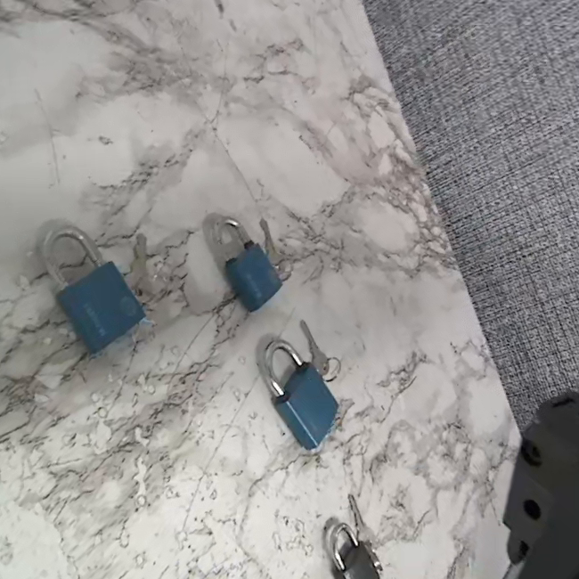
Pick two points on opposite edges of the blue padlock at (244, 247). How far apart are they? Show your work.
Actual span ≈ 6.4 cm
Endpoints: (228, 216), (270, 297)
Span in the image = √((270 − 228)² + (297 − 216)²) = 91 px
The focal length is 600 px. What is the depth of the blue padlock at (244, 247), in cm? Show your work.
Distance = focal length × actual span ÷ span in the image = 600 × 6.4 ÷ 91 = 42.2 cm
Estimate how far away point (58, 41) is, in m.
0.36
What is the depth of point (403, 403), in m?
0.53
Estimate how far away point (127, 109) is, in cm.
38.7
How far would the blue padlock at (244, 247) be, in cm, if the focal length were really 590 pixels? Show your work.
Distance = focal length × actual span ÷ span in the image = 590 × 6.4 ÷ 91 = 41.5 cm
